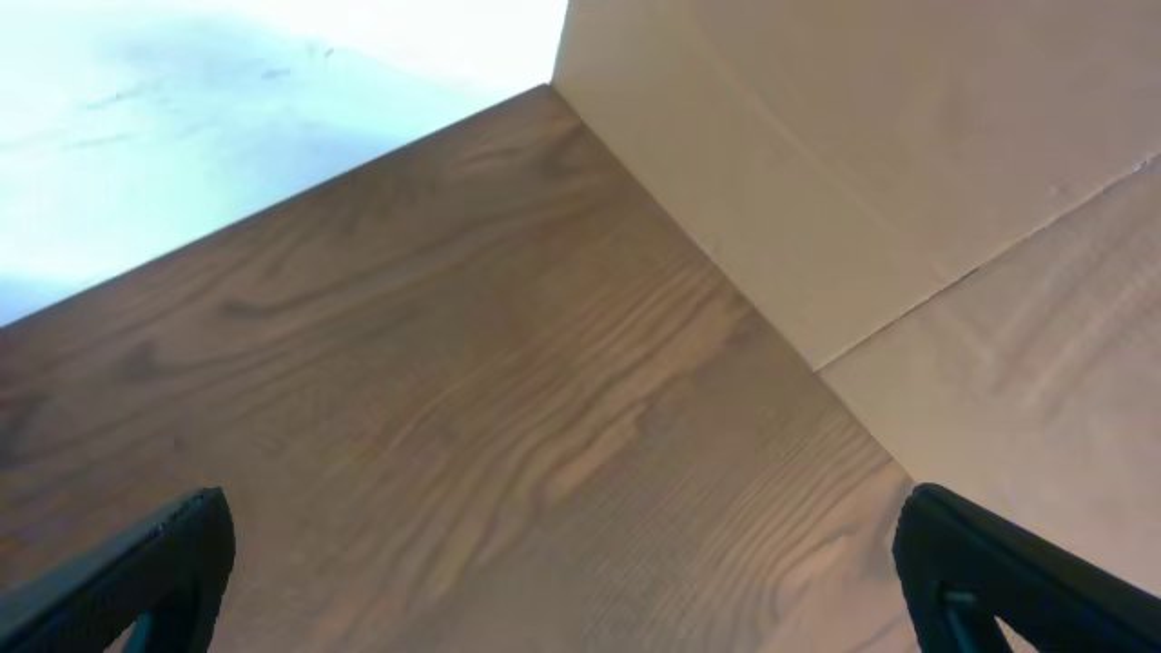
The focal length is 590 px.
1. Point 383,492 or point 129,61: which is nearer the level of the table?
Point 383,492.
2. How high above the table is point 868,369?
Approx. 6.1 cm.
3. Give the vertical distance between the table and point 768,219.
Approx. 9.7 cm.
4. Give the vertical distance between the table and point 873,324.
Approx. 10.1 cm.
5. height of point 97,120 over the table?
Approx. 14.1 cm.
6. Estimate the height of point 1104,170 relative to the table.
Approx. 28.5 cm.
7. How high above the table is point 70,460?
Approx. 0.0 cm.
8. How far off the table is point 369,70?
Approx. 10.3 cm.
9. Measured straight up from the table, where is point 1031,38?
Approx. 30.9 cm.
